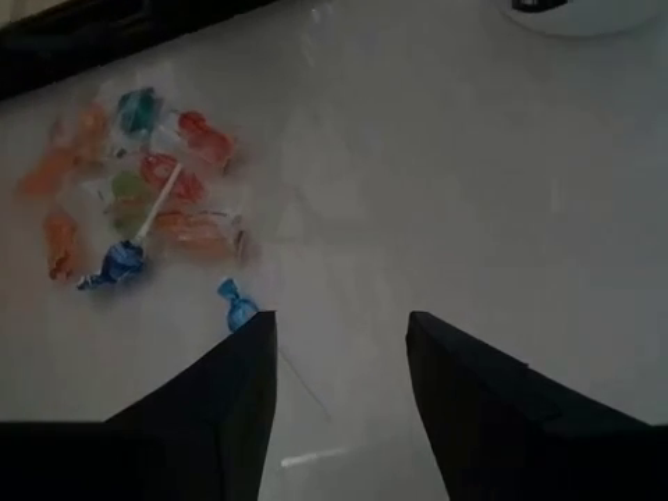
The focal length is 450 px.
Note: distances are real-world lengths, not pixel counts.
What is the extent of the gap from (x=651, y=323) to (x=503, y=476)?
0.191m

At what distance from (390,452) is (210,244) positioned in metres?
0.148

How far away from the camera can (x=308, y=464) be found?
213mm

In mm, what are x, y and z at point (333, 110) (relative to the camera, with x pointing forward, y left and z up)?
(297, 1, 92)

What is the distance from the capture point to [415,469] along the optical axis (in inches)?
8.11

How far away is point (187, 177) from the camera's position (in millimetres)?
282

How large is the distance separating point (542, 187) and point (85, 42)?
0.349 m

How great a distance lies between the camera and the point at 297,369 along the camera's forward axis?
0.232 meters

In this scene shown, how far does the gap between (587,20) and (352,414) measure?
0.847 ft

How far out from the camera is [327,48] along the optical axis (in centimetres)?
32.0

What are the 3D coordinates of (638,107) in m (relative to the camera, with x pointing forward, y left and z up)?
(0.261, -0.169, 0.079)

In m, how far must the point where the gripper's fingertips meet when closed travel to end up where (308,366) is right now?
0.130

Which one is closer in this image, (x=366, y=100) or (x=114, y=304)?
(x=114, y=304)

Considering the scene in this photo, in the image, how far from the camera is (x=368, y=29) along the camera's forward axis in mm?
321

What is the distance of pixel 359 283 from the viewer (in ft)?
0.808

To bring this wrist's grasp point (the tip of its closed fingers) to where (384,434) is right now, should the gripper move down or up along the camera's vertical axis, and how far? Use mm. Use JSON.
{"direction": "down", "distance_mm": 68}

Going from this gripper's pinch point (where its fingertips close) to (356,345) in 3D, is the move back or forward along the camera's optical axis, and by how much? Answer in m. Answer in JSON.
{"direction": "forward", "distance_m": 0.123}

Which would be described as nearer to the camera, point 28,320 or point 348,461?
point 348,461

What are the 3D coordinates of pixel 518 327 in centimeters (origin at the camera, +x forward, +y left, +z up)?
(22.4, -8.9, -3.7)

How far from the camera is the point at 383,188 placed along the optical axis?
0.267 meters

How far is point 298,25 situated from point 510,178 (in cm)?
19.4

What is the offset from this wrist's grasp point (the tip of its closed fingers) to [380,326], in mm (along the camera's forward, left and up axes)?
(125, -20, -20)

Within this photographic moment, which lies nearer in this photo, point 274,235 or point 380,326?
point 380,326

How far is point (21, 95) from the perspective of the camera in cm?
35.7

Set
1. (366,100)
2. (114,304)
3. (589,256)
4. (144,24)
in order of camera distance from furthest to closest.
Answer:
(144,24), (366,100), (114,304), (589,256)

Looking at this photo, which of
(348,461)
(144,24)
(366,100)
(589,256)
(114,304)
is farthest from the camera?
(144,24)

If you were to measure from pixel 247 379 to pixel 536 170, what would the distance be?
0.761 ft
